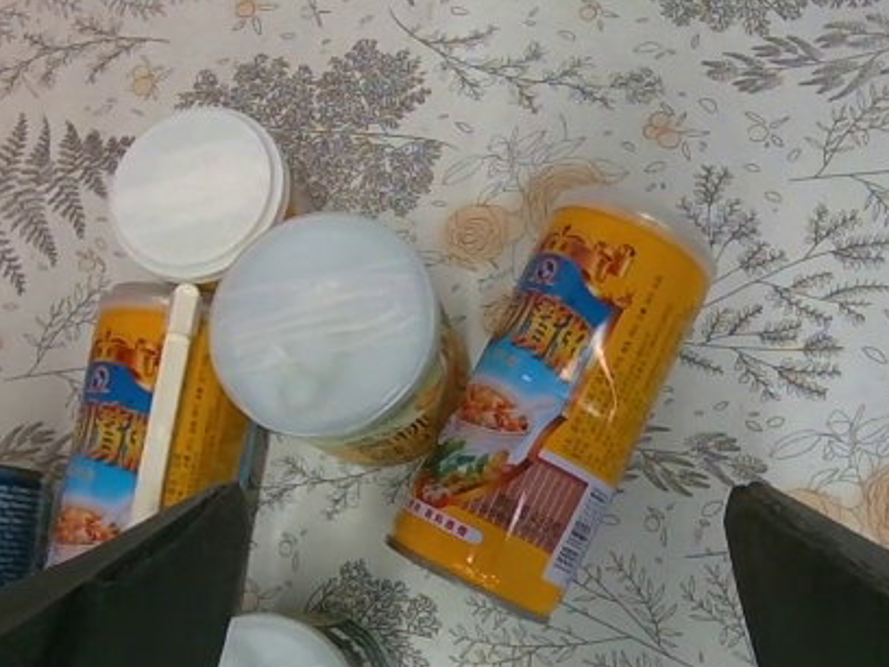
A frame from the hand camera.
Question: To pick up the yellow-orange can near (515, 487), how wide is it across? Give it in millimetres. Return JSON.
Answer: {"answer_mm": 60}

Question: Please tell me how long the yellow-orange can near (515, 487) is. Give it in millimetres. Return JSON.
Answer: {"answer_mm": 140}

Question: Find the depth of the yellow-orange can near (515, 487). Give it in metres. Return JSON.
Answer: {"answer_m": 0.275}

